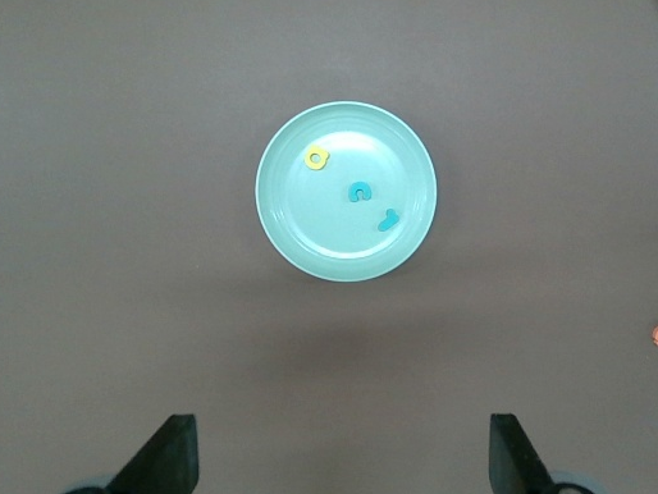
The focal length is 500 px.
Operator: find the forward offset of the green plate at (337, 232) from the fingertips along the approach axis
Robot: 404 mm
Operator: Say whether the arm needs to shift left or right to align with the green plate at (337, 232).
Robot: left
